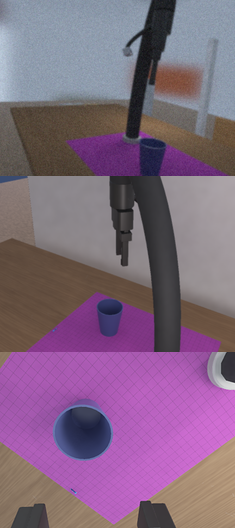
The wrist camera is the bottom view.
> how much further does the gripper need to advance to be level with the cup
Approximately 27.7 cm.
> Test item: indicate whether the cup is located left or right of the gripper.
For the cup, it's left.
